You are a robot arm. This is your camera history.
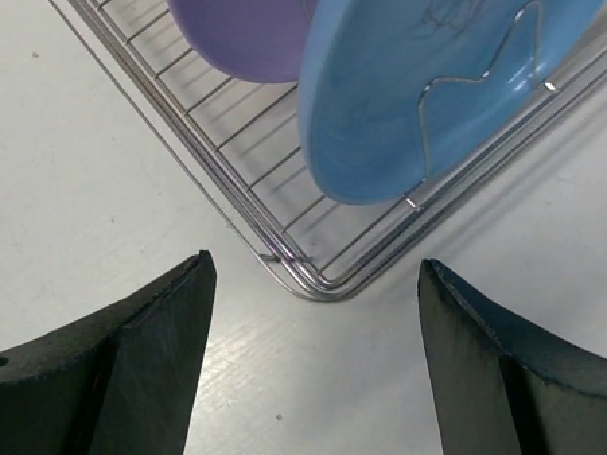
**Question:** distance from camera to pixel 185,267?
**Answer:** 5.4 in

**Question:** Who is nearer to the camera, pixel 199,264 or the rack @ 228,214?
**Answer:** pixel 199,264

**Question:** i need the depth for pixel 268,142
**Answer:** 12.6 in

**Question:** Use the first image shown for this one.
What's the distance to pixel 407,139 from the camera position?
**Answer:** 10.1 in

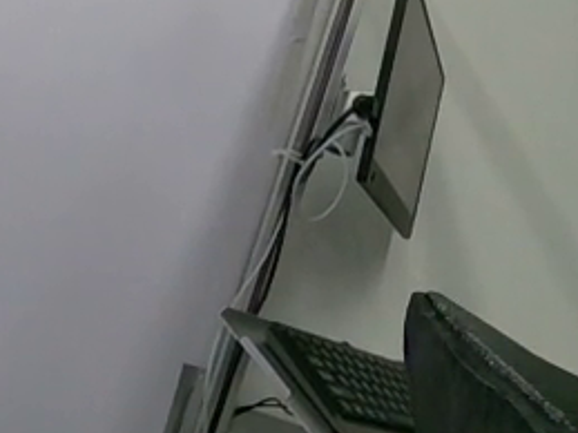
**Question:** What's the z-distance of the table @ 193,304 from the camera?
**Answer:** 36.6 in

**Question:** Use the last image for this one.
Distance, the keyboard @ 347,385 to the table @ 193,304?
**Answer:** 7.7 in

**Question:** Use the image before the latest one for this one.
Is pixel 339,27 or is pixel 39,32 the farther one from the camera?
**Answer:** pixel 39,32

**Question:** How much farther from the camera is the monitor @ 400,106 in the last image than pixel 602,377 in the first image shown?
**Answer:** 30.7 in

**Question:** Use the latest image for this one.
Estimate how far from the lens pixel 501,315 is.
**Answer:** 47.0 in

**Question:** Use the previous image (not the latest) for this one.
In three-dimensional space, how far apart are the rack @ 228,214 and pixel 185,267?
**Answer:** 7.0 in

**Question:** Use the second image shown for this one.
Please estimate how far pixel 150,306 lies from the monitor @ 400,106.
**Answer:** 12.9 in

